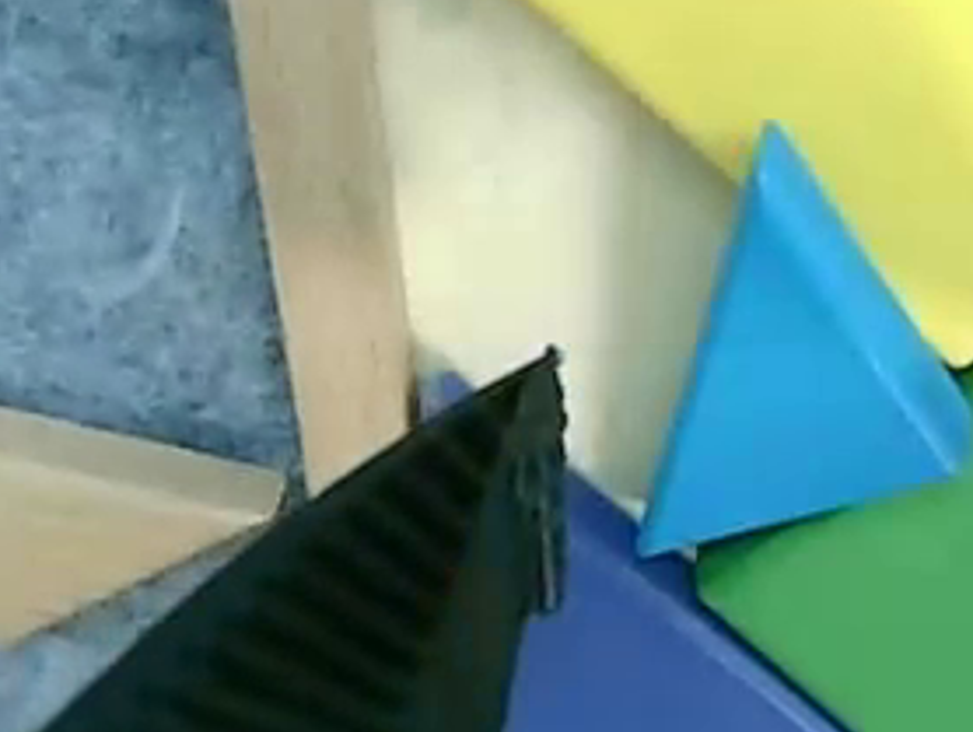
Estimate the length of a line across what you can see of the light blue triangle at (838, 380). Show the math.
Real span ≈ 2.5 cm
Opposite edges: (699, 338), (970, 421)
Apparent span = √((970 - 699)² + (421 - 338)²) = 283 px
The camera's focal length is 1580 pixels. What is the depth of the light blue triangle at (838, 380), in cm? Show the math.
Distance = focal length × real span / apparent span = 1580 × 2.5 / 283 = 14.0 cm
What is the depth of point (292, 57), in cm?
12.8
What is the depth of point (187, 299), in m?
0.15
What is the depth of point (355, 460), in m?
0.14
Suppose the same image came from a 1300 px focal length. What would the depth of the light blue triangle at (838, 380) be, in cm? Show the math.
Distance = focal length × real span / apparent span = 1300 × 2.5 / 283 = 11.5 cm
